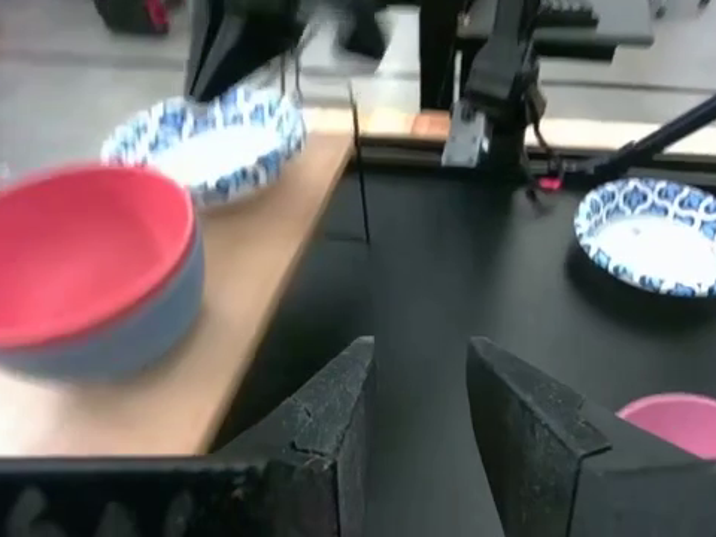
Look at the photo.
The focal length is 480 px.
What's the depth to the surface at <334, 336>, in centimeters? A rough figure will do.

52 centimeters

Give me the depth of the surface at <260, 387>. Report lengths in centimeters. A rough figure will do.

49 centimeters

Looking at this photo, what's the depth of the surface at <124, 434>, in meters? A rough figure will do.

0.29 meters

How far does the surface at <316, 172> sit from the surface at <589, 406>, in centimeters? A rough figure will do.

42 centimeters

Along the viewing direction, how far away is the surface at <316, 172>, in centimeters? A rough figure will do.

47 centimeters

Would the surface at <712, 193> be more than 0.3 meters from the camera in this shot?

yep

